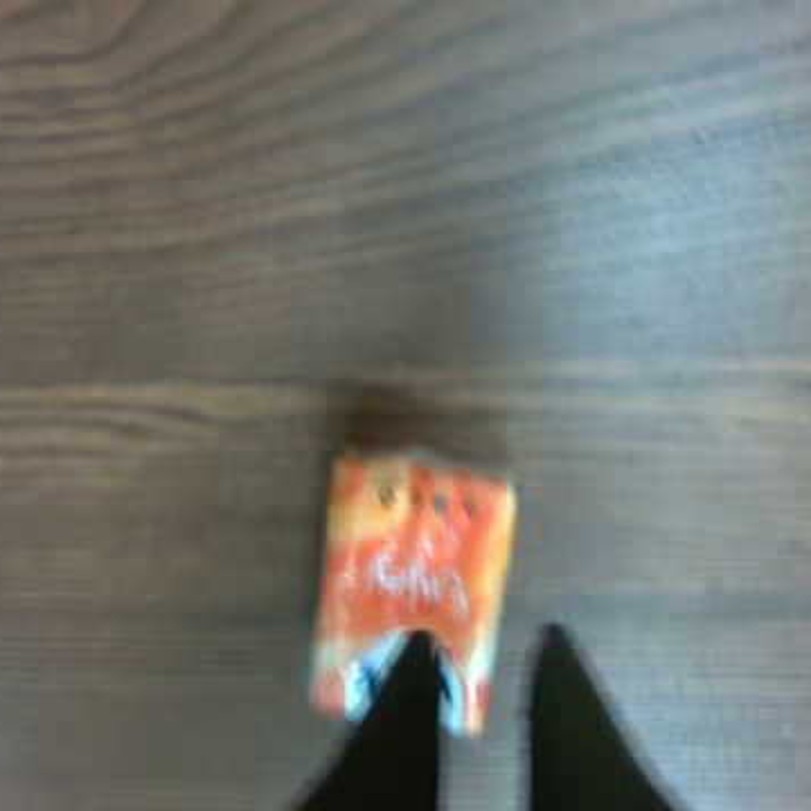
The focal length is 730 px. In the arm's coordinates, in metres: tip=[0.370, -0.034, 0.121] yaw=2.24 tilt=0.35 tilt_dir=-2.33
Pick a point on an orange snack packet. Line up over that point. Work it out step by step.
Orange snack packet: pixel (422, 514)
Going straight down, the gripper lands at: (489, 490)
Gap right in the picture ≈ -0.018 m
Gap up in the picture ≈ -0.007 m
Picture right, in the arm's axes = (cos(yaw), sin(yaw)) = (cos(2.24), sin(2.24)) = (-0.620, 0.784)
Picture up, in the arm's axes = (-sin(yaw), cos(yaw)) = (-0.784, -0.620)
Move = gap right × picture right + gap up × picture up = -0.018 × (-0.620, 0.784) + (-0.007) × (-0.784, -0.620) = (0.017, -0.010) m
Goal = tip + move = (0.370, -0.034) + (0.017, -0.010) = (0.387, -0.044) m
Distance to move = √(0.017² + (-0.010)²) = 0.01972 m
Lined up already (within 0.02 m)? 0.01972 < 0.02, so yes
